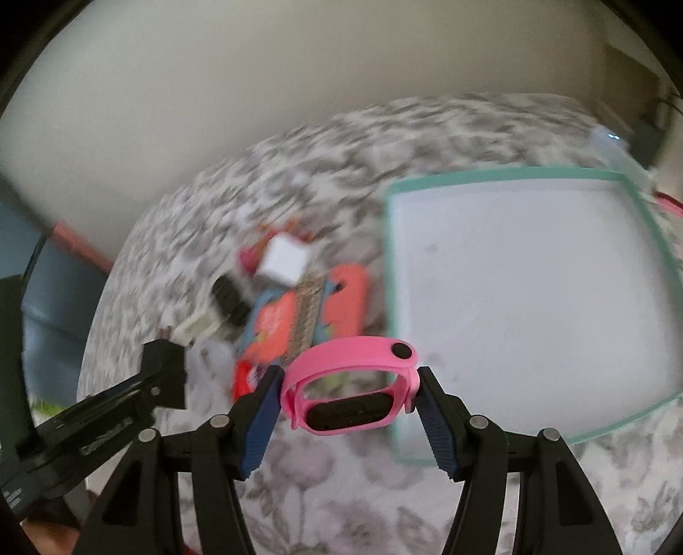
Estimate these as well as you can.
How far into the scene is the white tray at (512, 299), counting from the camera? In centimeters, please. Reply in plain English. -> From the lens, the white tray at (512, 299) is about 17.0 centimeters away.
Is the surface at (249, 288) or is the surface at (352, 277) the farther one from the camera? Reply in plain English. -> Seen from the camera, of the surface at (249, 288) and the surface at (352, 277) the further one is the surface at (249, 288).
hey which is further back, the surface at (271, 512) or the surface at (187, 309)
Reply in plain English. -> Out of the surface at (271, 512) and the surface at (187, 309), the one further from the camera is the surface at (187, 309).
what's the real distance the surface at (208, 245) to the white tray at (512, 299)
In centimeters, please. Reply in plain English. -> The estimated distance from the white tray at (512, 299) to the surface at (208, 245) is 38.8 centimeters.
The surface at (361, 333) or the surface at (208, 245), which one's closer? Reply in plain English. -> Comparing the surface at (208, 245) and the surface at (361, 333), the smaller distance from the camera belongs to the surface at (361, 333).
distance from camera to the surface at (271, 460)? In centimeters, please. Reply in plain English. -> From where the picture was taken, the surface at (271, 460) is about 18.6 centimeters away.
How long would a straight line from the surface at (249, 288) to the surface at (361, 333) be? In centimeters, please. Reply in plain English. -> The actual distance between the surface at (249, 288) and the surface at (361, 333) is close to 14.7 centimeters.
